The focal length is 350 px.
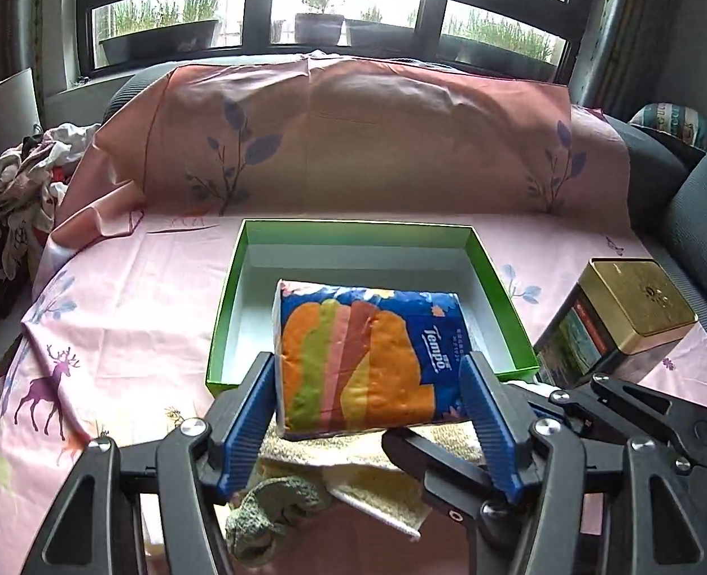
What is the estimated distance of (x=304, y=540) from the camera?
21.4 centimetres

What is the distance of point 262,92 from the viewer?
18.41 inches

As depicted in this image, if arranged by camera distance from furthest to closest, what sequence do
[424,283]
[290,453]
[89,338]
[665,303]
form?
[424,283]
[89,338]
[665,303]
[290,453]

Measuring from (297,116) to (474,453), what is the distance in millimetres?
502

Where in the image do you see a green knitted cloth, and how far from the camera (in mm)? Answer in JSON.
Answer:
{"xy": [272, 512], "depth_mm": 186}

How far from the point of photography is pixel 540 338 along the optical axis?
33.6 cm

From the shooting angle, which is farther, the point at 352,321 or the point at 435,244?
the point at 435,244

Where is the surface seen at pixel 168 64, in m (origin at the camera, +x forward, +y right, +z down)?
(0.488, -0.361, -0.414)

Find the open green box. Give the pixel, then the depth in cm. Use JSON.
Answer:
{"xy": [504, 320], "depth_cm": 32.5}

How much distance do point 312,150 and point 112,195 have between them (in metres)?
0.329

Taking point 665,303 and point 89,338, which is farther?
point 89,338

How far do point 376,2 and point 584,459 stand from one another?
134.8cm

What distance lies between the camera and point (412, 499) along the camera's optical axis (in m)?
0.185

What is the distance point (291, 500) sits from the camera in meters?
0.188

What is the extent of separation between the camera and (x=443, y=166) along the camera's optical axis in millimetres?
552

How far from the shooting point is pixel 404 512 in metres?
0.179

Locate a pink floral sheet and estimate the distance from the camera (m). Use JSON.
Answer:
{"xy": [120, 331], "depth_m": 0.319}

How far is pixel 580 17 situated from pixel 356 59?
3.918 feet

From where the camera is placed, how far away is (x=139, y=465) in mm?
67

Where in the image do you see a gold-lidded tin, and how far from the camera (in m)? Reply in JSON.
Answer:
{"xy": [617, 331], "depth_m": 0.222}

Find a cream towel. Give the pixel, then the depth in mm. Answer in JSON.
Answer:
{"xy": [374, 478], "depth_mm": 187}

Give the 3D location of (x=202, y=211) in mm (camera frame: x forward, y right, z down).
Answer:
(490, -235, -114)
